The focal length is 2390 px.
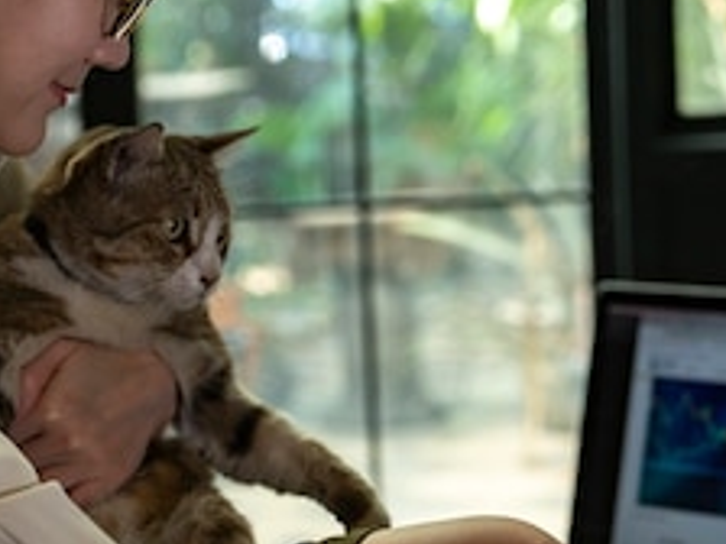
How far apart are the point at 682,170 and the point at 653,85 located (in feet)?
0.44

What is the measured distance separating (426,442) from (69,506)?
247 cm

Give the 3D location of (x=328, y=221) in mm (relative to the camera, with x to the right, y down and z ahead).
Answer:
(-53, -78, 3704)

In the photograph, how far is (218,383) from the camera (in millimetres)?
1858

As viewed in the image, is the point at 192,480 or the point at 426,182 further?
the point at 426,182

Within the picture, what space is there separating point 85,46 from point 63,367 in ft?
0.99

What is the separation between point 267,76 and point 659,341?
5.58 feet

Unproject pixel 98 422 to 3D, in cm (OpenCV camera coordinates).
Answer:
(-19, 11, 172)

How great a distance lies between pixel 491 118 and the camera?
3.70m

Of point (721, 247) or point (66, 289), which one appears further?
point (721, 247)

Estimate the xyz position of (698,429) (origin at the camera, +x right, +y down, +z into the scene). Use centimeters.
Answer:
(28, 13, 203)

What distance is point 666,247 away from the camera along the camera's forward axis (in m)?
3.64

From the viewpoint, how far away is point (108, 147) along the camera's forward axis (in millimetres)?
1789

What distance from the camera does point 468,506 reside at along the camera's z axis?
383 cm

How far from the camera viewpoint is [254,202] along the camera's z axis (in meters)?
3.69

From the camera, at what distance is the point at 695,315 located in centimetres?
205

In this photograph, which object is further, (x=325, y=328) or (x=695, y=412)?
(x=325, y=328)

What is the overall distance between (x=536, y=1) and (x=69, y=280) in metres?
2.01

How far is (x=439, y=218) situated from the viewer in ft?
12.2

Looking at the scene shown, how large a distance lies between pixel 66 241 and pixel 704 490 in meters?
0.60

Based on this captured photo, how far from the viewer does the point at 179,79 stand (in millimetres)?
3667
